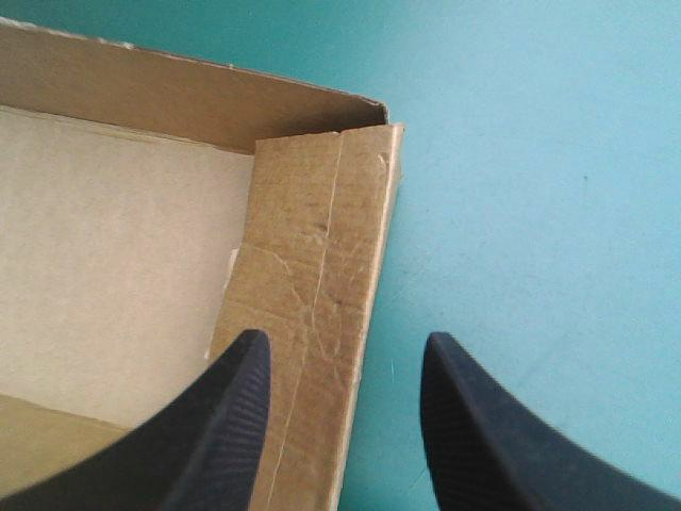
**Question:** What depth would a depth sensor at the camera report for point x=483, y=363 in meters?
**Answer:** roughly 0.302 m

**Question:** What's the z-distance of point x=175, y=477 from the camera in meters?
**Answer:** roughly 0.065 m

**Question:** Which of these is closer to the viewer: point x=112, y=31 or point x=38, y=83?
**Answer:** point x=38, y=83

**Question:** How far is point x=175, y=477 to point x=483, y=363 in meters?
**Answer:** roughly 0.262 m

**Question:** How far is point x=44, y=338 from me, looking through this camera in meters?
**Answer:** roughly 0.314 m

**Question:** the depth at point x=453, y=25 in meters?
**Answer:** roughly 0.327 m

